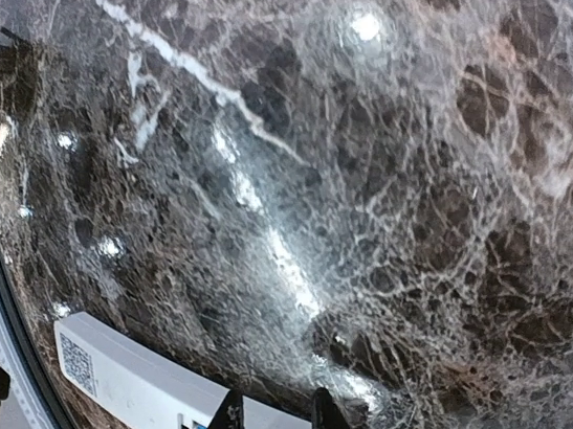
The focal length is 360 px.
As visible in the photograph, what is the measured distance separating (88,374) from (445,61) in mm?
187

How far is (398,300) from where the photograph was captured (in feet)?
0.319

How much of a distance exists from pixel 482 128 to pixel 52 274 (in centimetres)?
22.2

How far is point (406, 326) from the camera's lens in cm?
9.7

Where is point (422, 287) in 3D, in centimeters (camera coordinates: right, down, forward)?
(3.8, 2.0, 9.4)

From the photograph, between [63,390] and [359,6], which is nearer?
[359,6]

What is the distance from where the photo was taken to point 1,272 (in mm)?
226

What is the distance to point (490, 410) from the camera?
0.283 feet

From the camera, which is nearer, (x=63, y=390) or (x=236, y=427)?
(x=236, y=427)

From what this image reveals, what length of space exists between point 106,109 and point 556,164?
0.559ft

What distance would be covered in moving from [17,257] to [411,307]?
0.832ft

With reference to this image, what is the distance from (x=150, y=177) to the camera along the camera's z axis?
0.441 ft

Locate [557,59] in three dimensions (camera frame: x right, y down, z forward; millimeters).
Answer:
(72, -42, 71)

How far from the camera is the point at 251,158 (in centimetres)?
11.3

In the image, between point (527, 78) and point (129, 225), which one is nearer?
point (527, 78)

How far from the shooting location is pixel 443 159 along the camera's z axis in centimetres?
8.8

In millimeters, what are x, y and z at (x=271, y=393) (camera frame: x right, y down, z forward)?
(-5, 65, 120)

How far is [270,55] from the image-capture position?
0.351 ft

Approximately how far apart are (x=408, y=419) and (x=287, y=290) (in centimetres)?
5.9

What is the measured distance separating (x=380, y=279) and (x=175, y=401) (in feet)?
0.275

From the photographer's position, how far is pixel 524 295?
81 millimetres

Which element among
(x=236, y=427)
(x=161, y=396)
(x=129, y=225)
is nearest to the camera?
(x=236, y=427)

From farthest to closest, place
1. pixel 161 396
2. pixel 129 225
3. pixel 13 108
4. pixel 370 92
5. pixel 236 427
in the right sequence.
pixel 13 108 > pixel 129 225 > pixel 161 396 > pixel 370 92 > pixel 236 427
